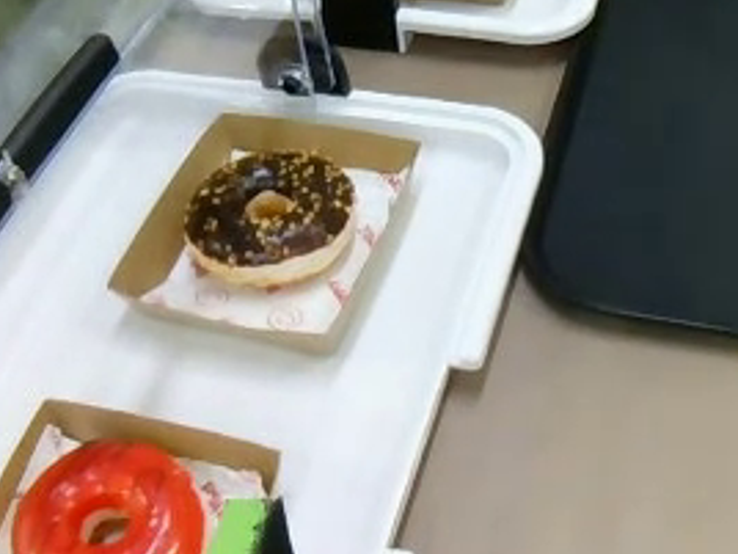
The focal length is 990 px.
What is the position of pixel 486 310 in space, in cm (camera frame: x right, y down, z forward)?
(5.7, 1.6, 48.8)

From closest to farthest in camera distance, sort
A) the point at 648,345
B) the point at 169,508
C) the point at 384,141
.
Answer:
1. the point at 169,508
2. the point at 648,345
3. the point at 384,141

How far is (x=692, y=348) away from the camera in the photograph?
48.0 cm

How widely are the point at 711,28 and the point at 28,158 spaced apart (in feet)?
1.602

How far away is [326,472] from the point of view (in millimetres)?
464

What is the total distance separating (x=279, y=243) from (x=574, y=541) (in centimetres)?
21.6

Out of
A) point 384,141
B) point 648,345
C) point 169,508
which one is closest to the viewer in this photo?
point 169,508

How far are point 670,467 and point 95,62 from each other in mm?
306

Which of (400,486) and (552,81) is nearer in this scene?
(400,486)

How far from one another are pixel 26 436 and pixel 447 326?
22.0 cm

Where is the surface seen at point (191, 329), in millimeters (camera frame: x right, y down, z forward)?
(-97, 28, 533)

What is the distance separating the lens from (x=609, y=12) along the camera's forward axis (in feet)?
2.187

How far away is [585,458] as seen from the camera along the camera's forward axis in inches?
17.73

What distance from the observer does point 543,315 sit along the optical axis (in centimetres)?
50.8

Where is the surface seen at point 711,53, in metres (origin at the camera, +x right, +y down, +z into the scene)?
(0.227, -0.149, 0.623)

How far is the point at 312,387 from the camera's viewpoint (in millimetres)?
498

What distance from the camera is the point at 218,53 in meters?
0.679

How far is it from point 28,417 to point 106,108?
9.38 inches

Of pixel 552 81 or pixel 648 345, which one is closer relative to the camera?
pixel 648 345

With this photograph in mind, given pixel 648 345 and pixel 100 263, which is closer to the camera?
pixel 648 345

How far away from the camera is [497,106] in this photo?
0.619 meters

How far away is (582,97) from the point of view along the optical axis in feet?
2.008

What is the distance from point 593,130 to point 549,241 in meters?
0.095
